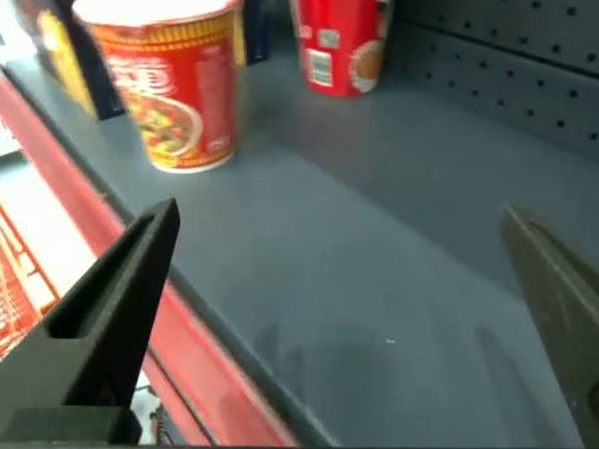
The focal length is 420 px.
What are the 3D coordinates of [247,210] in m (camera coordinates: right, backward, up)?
(-0.034, -0.283, 0.009)

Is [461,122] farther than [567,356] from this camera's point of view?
Yes

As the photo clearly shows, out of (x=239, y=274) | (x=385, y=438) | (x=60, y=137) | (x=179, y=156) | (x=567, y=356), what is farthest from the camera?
(x=60, y=137)

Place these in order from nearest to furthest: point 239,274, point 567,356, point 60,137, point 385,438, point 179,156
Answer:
point 567,356 < point 385,438 < point 239,274 < point 179,156 < point 60,137

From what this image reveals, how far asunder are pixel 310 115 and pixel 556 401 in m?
0.275

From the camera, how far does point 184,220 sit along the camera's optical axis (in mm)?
277

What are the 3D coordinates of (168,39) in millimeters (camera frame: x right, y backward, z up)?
(-74, -241, 105)

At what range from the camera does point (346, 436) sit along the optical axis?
17.8cm

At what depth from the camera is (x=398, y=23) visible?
0.394 meters

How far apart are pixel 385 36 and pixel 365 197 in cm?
18.2

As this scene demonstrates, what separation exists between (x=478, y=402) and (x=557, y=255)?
0.116 m

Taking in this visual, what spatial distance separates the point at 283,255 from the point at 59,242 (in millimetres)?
1512

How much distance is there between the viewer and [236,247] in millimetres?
259

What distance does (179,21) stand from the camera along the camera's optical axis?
0.236m

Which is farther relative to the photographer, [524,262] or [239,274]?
[239,274]

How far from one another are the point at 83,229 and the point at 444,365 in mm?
265

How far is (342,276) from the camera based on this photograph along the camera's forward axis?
241 millimetres

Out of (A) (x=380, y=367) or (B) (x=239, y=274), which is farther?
(B) (x=239, y=274)

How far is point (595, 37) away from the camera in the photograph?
290 mm

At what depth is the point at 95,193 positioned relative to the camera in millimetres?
300

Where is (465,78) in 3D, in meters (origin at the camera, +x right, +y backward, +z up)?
(0.146, -0.370, 0.128)

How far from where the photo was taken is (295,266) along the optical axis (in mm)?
247

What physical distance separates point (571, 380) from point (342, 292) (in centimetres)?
14.7
